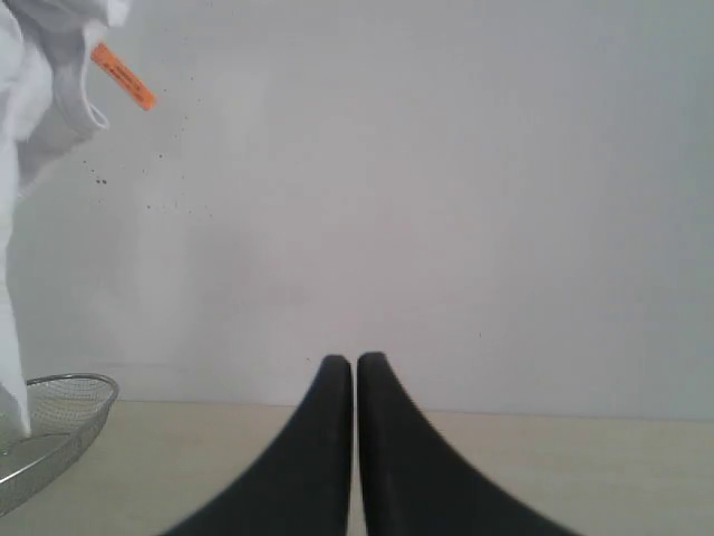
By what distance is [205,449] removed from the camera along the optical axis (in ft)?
2.096

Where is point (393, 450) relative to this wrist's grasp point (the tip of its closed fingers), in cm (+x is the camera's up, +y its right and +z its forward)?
(0.4, 0.4, -4.1)

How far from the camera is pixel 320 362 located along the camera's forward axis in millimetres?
706

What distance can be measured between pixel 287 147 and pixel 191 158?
121 mm

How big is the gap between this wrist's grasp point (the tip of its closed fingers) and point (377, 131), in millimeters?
534

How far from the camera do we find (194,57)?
2.107 feet

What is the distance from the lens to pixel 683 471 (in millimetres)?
533

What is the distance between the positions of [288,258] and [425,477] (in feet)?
2.030

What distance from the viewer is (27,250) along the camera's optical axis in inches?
29.04

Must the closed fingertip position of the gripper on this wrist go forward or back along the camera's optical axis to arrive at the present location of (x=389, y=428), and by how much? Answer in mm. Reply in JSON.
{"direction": "back", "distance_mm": 35}

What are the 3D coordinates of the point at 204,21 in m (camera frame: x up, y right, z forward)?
(0.255, -0.172, 0.631)

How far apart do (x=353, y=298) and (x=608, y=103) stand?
359 mm

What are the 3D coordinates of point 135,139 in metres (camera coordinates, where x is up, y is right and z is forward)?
(0.131, -0.269, 0.677)

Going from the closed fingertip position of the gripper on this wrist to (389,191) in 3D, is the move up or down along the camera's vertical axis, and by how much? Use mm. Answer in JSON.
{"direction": "up", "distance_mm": 97}

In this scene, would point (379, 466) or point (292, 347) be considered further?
point (292, 347)

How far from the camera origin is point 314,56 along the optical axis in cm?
62.0

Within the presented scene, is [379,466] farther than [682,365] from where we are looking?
No

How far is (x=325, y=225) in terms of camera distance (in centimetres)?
66.5

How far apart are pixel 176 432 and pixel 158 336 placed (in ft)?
0.427

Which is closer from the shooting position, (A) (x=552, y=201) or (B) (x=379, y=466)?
(B) (x=379, y=466)

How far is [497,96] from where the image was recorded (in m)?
0.600

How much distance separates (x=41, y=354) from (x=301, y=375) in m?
0.375

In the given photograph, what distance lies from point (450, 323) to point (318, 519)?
623mm

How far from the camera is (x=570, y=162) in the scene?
0.604 metres

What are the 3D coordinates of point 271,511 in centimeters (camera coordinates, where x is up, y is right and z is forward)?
(-3.1, -1.0, 6.4)
